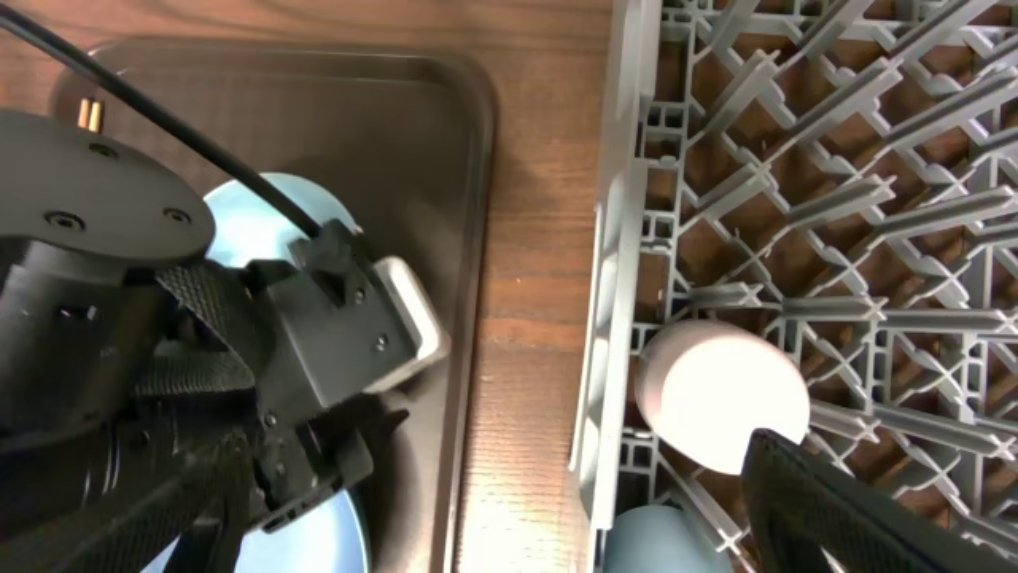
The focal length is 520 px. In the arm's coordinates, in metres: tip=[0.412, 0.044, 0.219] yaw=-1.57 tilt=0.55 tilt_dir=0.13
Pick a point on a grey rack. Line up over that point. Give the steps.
Grey rack: at (896, 327)
Spot straight below the gripper: (534, 381)
Error right in the image ≈ 0.194 m
Error up in the image ≈ 0.033 m
Image right, in the arm's axes = (cos(yaw), sin(yaw)) = (cos(-1.57), sin(-1.57)) = (0.001, -1.000)
Image up, in the arm's axes = (-sin(yaw), cos(yaw)) = (1.000, 0.001)
Move = error right × image right + error up × image up = 0.194 × (0.001, -1.000) + 0.033 × (1.000, 0.001) = (0.033, -0.194) m
Goal = tip + move = (0.412, 0.044) + (0.033, -0.194) = (0.445, -0.150) m
Distance to move = √(0.033² + (-0.194)²) = 0.197 m
Lined up to begin with (within 0.02 m)? 0.197 ≥ 0.02, so no
